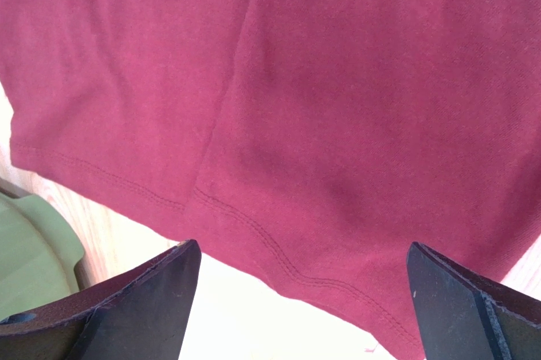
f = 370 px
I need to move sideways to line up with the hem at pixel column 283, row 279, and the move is 13 mm to the left.
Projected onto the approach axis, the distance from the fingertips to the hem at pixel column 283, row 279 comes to 35 mm.
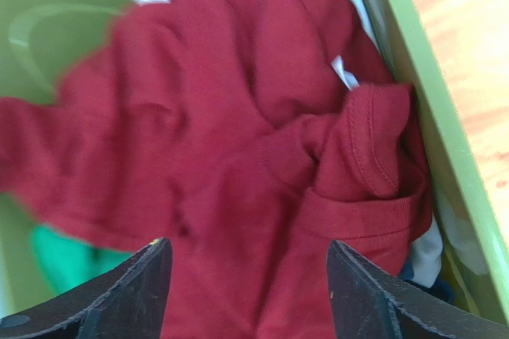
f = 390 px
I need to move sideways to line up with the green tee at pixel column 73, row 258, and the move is 113 mm to the left.
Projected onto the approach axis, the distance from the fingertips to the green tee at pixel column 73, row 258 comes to 51 mm.
